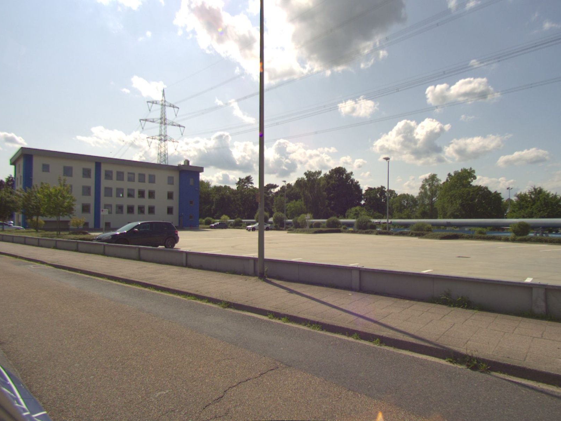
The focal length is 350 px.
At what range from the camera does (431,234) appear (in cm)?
3103

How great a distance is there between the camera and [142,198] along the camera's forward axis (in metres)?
75.2

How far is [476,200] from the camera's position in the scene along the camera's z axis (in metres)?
77.5

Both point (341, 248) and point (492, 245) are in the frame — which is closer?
point (341, 248)

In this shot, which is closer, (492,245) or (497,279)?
(497,279)

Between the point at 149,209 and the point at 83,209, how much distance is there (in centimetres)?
1190

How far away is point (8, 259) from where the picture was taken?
49.9 ft

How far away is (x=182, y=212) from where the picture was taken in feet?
238

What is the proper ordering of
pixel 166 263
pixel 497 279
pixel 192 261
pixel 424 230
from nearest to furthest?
pixel 497 279
pixel 192 261
pixel 166 263
pixel 424 230

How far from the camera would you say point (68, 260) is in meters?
13.6

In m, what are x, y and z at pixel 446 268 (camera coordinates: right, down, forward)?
(5.43, 1.84, 11.29)

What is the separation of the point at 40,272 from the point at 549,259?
19355 millimetres

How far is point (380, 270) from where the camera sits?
35.4 feet

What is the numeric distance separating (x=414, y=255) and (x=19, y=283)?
15.1 m

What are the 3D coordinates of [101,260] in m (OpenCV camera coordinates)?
(-6.75, 1.81, 13.33)

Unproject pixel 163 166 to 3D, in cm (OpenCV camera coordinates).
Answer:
(-2356, -862, 7109)

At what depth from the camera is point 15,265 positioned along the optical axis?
12.9 metres

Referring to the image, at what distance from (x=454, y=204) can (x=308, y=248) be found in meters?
68.1

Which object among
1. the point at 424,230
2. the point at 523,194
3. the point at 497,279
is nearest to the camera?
the point at 497,279

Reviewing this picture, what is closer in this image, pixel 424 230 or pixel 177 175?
pixel 424 230

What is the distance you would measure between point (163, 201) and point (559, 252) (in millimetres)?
66247

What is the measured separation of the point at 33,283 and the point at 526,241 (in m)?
28.4

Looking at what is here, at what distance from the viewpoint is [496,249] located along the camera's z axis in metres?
19.9
